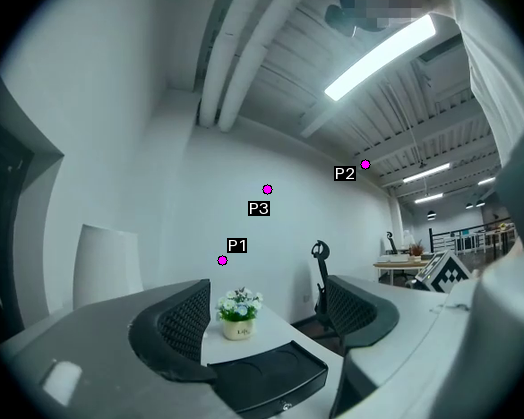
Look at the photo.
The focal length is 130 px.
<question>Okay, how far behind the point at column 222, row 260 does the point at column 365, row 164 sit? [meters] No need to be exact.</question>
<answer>1.1m.</answer>
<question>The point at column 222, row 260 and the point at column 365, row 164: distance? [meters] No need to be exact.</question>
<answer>3.0m.</answer>
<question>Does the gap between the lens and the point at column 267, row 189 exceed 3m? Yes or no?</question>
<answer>No.</answer>
